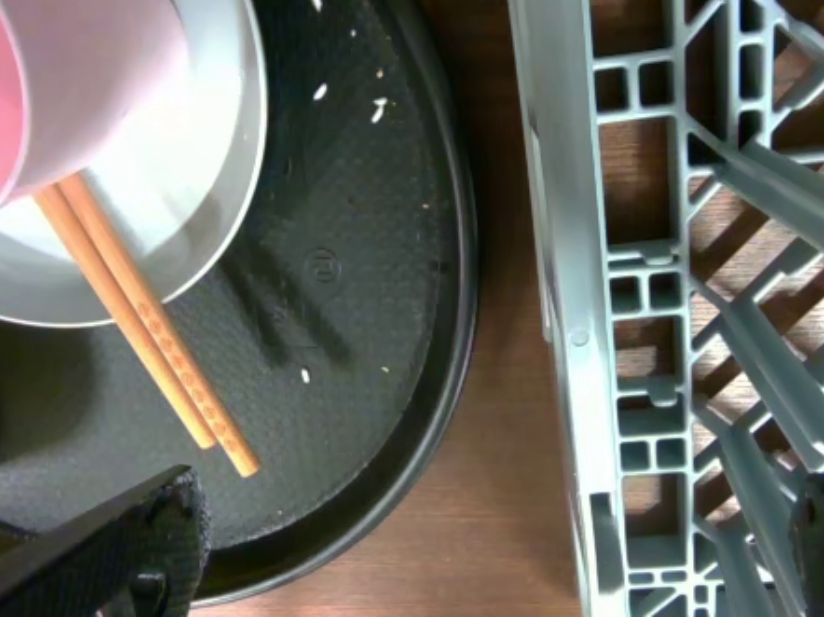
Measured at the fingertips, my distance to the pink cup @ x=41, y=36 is 0.13 metres.
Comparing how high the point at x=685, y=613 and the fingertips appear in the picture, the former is lower.
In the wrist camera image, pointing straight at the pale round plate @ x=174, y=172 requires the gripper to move up.
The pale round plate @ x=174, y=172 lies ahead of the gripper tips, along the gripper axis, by 0.14 metres.
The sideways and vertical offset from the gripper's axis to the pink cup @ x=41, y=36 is 0.09 metres to the left and 0.07 metres up.
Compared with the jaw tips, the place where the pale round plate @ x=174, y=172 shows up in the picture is higher.
